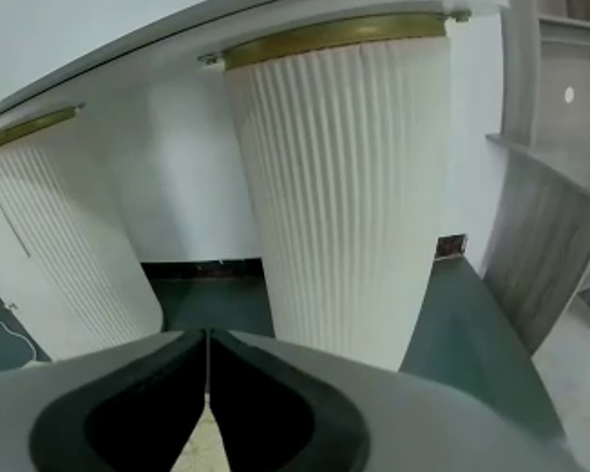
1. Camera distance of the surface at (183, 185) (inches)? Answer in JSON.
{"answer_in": 30.9}
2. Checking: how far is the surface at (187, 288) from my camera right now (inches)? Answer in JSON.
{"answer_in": 37.8}
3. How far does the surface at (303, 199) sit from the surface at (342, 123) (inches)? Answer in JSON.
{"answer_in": 3.7}
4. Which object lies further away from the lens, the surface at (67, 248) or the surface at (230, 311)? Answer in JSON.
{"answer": "surface at (230, 311)"}
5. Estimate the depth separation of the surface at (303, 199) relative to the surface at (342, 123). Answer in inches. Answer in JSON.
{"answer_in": 2.5}
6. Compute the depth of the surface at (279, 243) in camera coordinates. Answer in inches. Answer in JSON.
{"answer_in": 14.7}
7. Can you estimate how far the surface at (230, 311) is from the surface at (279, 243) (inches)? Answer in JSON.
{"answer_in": 23.3}
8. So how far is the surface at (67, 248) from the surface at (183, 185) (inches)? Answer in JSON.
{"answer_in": 16.3}
